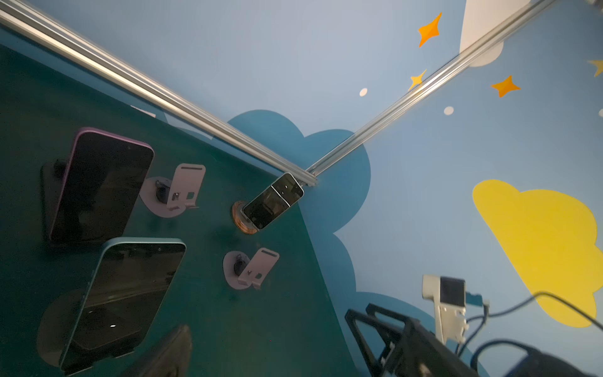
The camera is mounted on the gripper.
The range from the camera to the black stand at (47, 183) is 11 in.
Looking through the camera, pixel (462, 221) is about 23 in away.
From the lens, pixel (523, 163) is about 21 in away.
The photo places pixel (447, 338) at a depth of 10 in.
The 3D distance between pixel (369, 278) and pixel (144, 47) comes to 31 in.
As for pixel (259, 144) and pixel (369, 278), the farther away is pixel (369, 278).
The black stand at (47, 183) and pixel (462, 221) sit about 34 in from each other.
